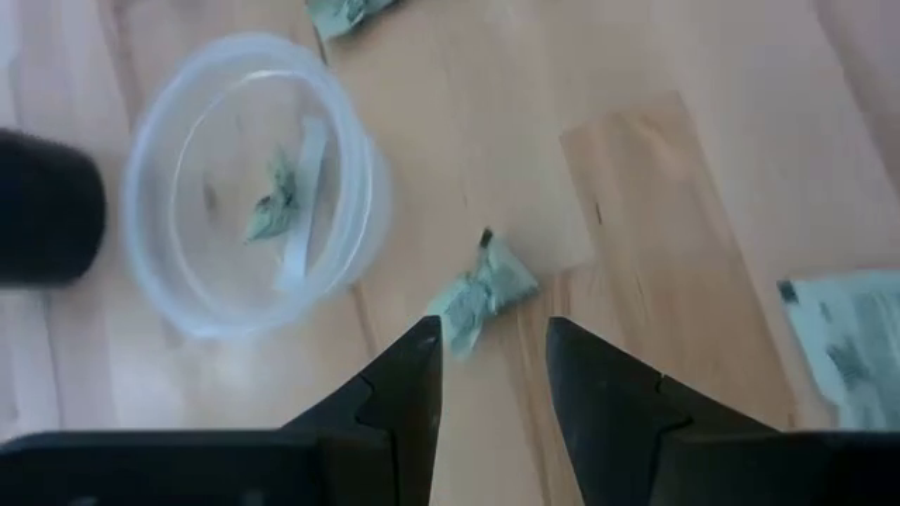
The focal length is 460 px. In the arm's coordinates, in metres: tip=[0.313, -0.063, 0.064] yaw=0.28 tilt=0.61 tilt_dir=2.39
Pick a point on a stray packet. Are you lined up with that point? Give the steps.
Stray packet: at (498, 283)
Spot straight below the gripper: (540, 334)
Gap right in the image ≈ -0.014 m
Gap up in the image ≈ 0.020 m
Image right, in the arm's axes = (cos(yaw), sin(yaw)) = (cos(0.28), sin(0.28)) = (0.961, 0.276)
Image up, in the arm's axes = (-sin(yaw), cos(yaw)) = (-0.276, 0.961)
Move = gap right * image right + gap up * image up = -0.014 * (0.961, 0.276) + 0.020 * (-0.276, 0.961) = (-0.019, 0.015) m
Goal = tip + move = (0.313, -0.063) + (-0.019, 0.015) = (0.294, -0.048) m
Length of the move = sqrt((-0.019)^2 + 0.015^2) = 0.024 m
Lined up (within 0.02 m)? 0.024 >= 0.02, so no
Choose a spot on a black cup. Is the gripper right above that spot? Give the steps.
Black cup: at (51, 183)
Spot straight below the gripper: (540, 334)
Gap right in the image ≈ -0.245 m
Gap up in the image ≈ 0.079 m
Image right, in the arm's axes = (cos(yaw), sin(yaw)) = (cos(0.28), sin(0.28)) = (0.961, 0.276)
Image up, in the arm's axes = (-sin(yaw), cos(yaw)) = (-0.276, 0.961)
Move = gap right * image right + gap up * image up = -0.245 * (0.961, 0.276) + 0.079 * (-0.276, 0.961) = (-0.257, 0.008) m
Goal = tip + move = (0.313, -0.063) + (-0.257, 0.008) = (0.056, -0.055) m
Length of the move = sqrt((-0.257)^2 + 0.008^2) = 0.257 m
Lined up (within 0.02 m)? 0.257 >= 0.02, so no
